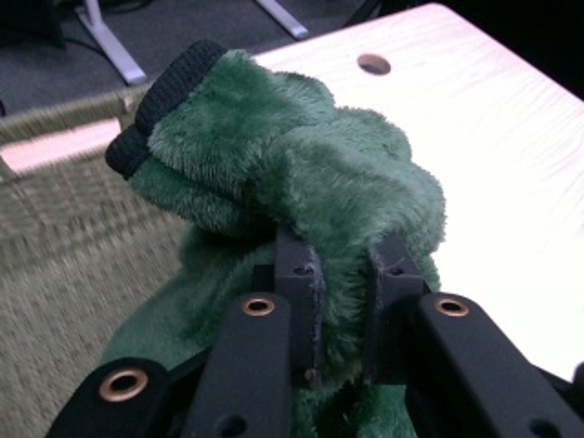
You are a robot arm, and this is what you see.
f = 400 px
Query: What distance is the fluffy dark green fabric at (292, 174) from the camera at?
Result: ~9.6 cm
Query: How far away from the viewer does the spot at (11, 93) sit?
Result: ~131.2 cm
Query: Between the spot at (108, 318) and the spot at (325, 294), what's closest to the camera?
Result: the spot at (325, 294)
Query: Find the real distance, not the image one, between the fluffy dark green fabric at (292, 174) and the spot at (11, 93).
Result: ~158.2 cm
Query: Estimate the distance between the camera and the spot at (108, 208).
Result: ~35.8 cm
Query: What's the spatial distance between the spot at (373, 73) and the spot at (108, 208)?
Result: ~38.5 cm
